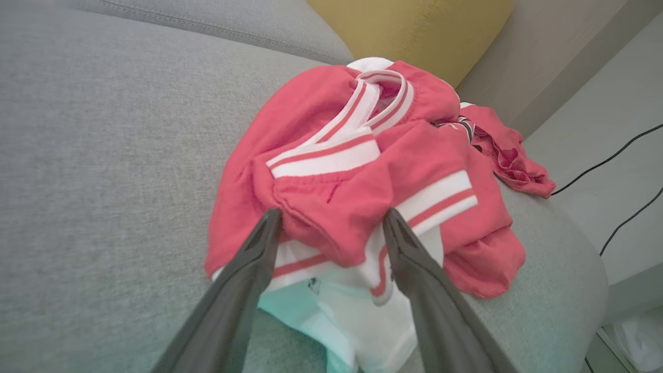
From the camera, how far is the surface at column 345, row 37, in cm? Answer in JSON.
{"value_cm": 64.2}
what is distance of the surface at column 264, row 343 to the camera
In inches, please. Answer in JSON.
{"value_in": 4.3}
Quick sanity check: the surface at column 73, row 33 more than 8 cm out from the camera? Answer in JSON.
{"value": true}
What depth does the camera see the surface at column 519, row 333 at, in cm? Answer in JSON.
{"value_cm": 19.0}
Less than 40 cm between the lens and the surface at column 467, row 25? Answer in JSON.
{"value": false}
